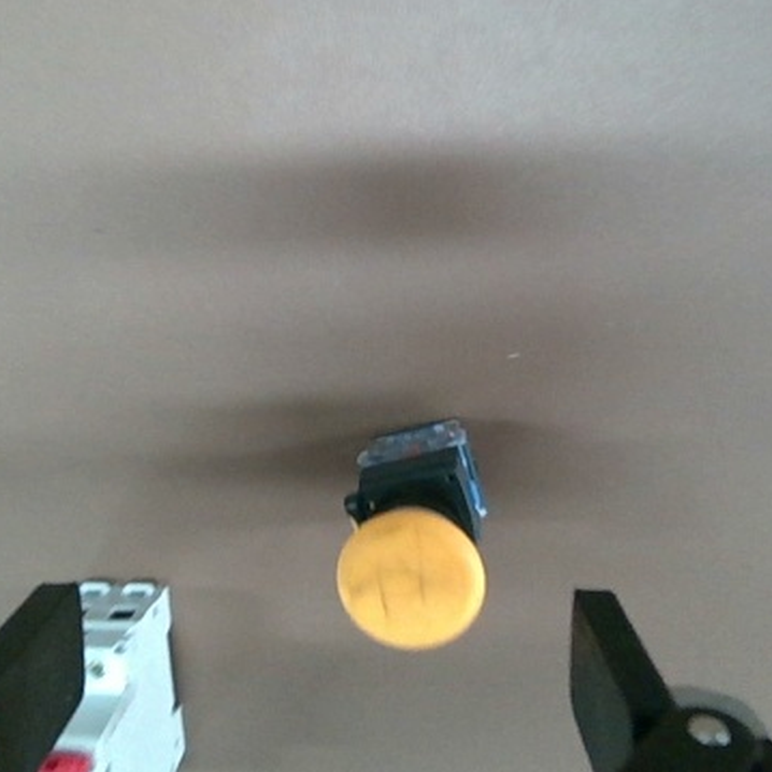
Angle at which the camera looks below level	72°
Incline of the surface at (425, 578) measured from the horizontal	5°
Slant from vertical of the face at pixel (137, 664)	2°
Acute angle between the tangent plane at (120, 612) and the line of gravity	3°
